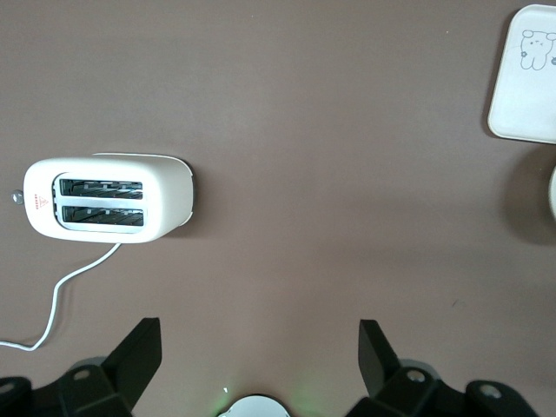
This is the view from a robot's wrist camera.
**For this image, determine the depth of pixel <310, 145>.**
25.0 inches

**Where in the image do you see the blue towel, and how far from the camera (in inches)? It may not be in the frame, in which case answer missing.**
missing

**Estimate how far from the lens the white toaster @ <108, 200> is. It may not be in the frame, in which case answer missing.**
20.6 inches

